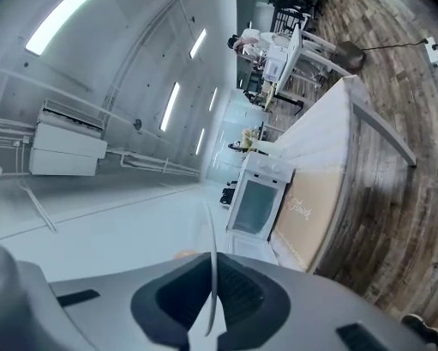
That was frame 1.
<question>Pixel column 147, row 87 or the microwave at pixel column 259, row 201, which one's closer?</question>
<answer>the microwave at pixel column 259, row 201</answer>
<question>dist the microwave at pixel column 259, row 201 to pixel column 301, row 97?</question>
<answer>around 1.98 metres</answer>
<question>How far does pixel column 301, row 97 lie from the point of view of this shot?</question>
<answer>around 1.68 metres</answer>
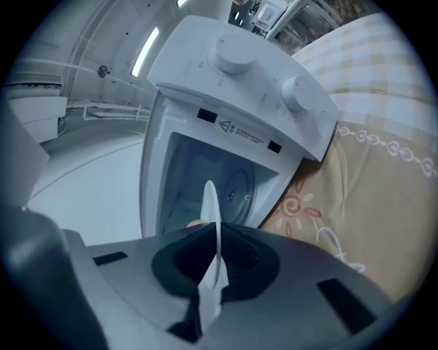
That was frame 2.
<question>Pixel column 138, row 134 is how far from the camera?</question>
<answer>around 2.03 metres</answer>
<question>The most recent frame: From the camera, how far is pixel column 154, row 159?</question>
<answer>around 0.12 metres</answer>
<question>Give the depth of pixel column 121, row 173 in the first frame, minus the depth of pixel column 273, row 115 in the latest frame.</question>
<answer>2.42 metres</answer>
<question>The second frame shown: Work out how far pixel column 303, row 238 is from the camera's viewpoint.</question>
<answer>around 0.12 metres</answer>
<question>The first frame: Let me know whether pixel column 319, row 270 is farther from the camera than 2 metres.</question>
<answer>no</answer>
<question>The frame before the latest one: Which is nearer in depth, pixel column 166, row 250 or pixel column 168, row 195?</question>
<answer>pixel column 166, row 250</answer>
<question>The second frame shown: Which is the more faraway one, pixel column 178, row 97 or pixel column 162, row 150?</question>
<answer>pixel column 162, row 150</answer>
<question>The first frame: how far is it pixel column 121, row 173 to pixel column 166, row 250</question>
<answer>around 2.57 metres</answer>
